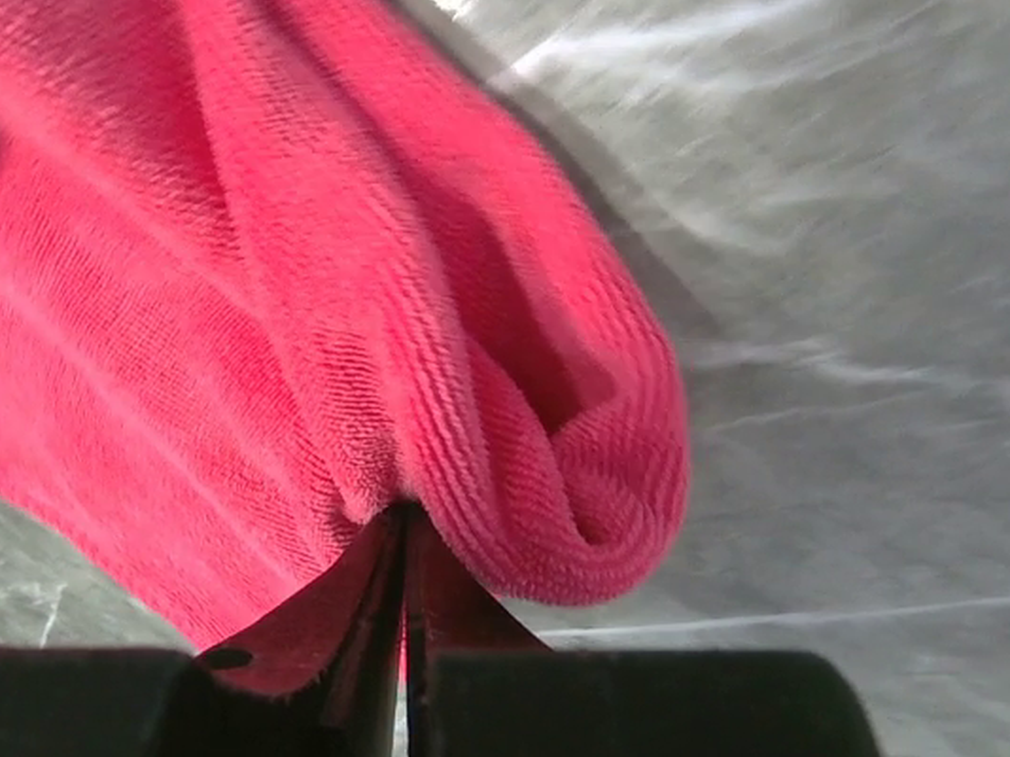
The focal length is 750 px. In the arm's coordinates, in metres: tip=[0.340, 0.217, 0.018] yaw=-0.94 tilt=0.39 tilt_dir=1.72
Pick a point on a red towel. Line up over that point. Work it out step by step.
Red towel: at (184, 256)
Spot straight below the gripper: (416, 501)
Offset right in the image ~ -0.040 m
Offset up in the image ~ 0.050 m
Image right, in the arm's axes = (cos(yaw), sin(yaw)) = (cos(-0.94), sin(-0.94)) = (0.590, -0.808)
Image up, in the arm's axes = (-sin(yaw), cos(yaw)) = (0.808, 0.590)
Move = offset right * image right + offset up * image up = -0.040 * (0.590, -0.808) + 0.050 * (0.808, 0.590) = (0.017, 0.062) m
New position = tip + move = (0.340, 0.217) + (0.017, 0.062) = (0.357, 0.279) m
Length of the move = sqrt(0.017**2 + 0.062**2) = 0.064 m
Lined up before moving (within 0.02 m)? 0.064 >= 0.02, so no
